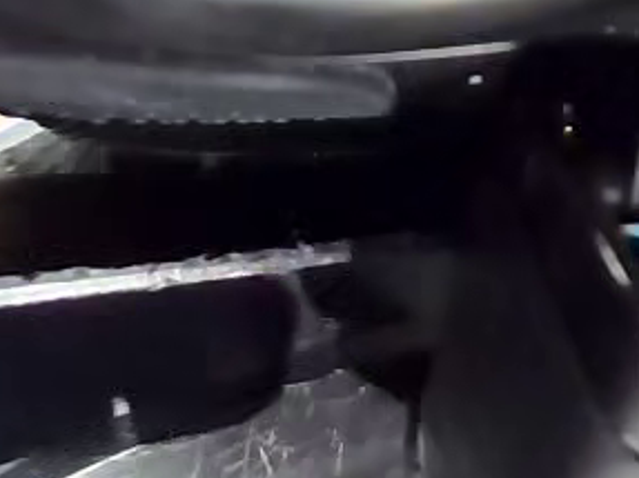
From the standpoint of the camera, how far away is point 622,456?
0.175 feet

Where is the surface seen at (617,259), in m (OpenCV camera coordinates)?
(0.022, 0.002, 0.049)

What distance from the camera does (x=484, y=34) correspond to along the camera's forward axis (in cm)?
4.7

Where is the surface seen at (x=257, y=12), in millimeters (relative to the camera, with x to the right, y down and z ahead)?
(-4, -15, 46)

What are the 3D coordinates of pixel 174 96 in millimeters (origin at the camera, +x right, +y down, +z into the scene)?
(-12, -11, 54)

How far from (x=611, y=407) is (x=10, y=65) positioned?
0.054 m

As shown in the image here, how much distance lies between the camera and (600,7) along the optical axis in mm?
46

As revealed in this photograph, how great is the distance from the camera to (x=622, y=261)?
4.9cm

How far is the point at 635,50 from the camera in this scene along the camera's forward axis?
0.051m

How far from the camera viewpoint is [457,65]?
5.7cm

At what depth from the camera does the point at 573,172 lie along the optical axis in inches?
2.06

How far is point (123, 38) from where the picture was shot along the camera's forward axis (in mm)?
48

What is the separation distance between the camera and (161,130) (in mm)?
70
